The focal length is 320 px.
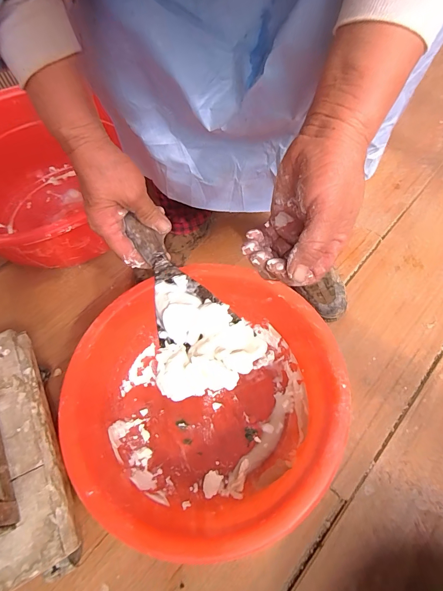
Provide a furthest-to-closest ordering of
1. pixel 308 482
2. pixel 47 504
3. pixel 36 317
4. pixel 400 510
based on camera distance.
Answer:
pixel 36 317 → pixel 400 510 → pixel 47 504 → pixel 308 482

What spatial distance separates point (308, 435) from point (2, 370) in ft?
1.584

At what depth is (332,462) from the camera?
15.08 inches

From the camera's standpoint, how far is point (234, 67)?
1.128ft

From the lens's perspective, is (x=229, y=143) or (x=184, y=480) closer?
(x=229, y=143)

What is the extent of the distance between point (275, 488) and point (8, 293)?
64.8 cm

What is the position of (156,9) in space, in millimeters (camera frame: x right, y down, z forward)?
(-61, -268, 305)

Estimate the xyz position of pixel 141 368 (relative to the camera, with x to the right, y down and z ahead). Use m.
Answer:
(-0.143, 0.131, 0.580)

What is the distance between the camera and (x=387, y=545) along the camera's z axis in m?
0.447

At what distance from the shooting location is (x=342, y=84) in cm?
21.9

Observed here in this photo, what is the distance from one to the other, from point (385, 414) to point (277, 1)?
566mm

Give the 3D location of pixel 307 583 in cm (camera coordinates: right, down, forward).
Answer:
(11.4, 38.3, 43.3)

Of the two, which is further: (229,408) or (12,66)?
(229,408)

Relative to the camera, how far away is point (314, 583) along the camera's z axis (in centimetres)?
43.2

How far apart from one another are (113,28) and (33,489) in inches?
21.35

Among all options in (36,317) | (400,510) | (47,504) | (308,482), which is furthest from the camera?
(36,317)

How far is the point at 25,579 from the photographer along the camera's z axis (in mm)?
383

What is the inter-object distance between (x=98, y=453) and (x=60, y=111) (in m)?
0.408

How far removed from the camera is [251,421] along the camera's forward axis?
0.531 m

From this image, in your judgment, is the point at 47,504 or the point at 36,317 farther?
the point at 36,317

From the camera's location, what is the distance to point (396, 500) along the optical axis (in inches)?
18.56

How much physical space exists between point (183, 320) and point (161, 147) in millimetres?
270

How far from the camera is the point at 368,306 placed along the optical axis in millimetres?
621
